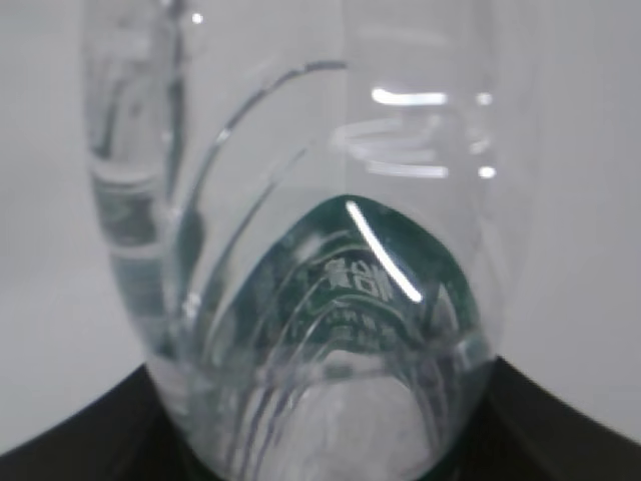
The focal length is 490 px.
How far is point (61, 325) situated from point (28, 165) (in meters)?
0.100

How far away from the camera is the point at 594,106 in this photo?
0.964 feet

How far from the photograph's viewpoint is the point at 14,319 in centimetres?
30.4

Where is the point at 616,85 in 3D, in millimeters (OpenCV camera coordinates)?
(173, -81, 292)

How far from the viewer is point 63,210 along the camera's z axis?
31.4cm

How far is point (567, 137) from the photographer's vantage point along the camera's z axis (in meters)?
0.300

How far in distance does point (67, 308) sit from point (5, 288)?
3.6 cm

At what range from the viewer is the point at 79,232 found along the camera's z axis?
31.8cm

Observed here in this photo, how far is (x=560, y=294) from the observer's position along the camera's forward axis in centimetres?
29.3

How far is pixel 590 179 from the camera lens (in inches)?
11.56

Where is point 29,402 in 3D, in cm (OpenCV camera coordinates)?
(-18.2, 11.2, 30.7)

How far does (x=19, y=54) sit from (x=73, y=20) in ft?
0.171

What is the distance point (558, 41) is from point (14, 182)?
33.9 cm

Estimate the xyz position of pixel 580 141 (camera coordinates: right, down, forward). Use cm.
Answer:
(15.4, -4.8, 29.7)

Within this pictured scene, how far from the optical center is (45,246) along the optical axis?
30.7 centimetres

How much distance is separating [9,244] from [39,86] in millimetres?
97

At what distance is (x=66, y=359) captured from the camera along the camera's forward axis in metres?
0.311

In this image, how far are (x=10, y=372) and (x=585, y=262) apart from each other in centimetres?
35.4
